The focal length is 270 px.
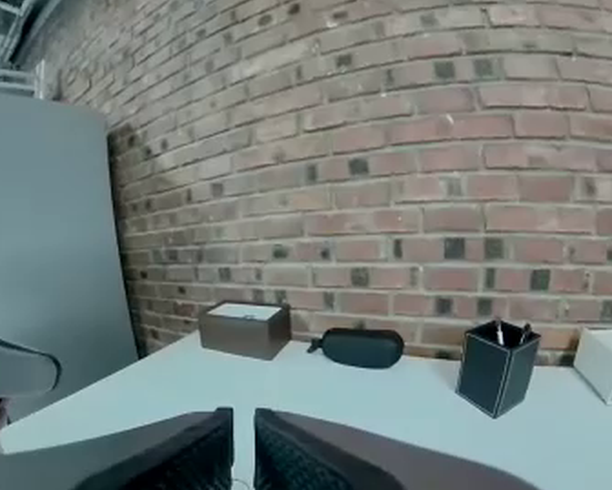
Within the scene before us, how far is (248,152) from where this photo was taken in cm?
66.4

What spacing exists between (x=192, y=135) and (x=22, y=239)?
549 millimetres

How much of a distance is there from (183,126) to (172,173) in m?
0.144

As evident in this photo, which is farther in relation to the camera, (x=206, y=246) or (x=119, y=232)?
(x=119, y=232)

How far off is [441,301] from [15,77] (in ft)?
6.157

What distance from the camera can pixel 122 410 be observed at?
1.182 feet

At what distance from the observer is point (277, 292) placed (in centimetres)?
68.1

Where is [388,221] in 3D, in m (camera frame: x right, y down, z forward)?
(0.172, -0.050, 0.582)

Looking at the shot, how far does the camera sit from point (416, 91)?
533 mm

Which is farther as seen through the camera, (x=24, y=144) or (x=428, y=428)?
(x=24, y=144)

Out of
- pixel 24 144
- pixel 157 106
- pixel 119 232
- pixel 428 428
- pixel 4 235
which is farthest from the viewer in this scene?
pixel 119 232

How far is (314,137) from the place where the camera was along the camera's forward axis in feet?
1.998

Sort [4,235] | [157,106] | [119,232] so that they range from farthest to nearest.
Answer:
[119,232] > [157,106] > [4,235]

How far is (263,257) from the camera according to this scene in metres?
0.685

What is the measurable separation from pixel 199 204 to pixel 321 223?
35.1 centimetres

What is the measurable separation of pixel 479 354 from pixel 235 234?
58.3 centimetres

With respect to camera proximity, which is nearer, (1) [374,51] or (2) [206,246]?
(1) [374,51]

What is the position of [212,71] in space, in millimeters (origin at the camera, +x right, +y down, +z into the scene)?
(-233, -481, 668)

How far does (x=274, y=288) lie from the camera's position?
68.5 cm

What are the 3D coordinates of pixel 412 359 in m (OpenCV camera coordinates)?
(0.234, 0.237, 0.560)

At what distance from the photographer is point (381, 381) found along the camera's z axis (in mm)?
485

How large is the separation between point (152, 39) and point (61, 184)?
1.874ft

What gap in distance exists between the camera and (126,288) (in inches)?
35.18
